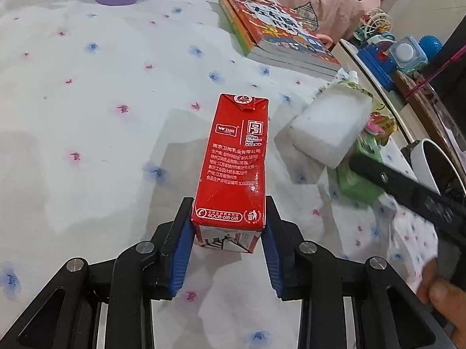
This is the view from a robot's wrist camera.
1. Is the red milk carton more than 5 cm wide, edge to edge?
A. No
B. Yes
A
2. Work out how far the red milk carton is from the camera's viewpoint.
A. 10.7 cm
B. 7.5 cm
A
3. Distance of the white foam block from the lens?
A. 30.1 cm
B. 82.3 cm
C. 49.8 cm
D. 18.2 cm
D
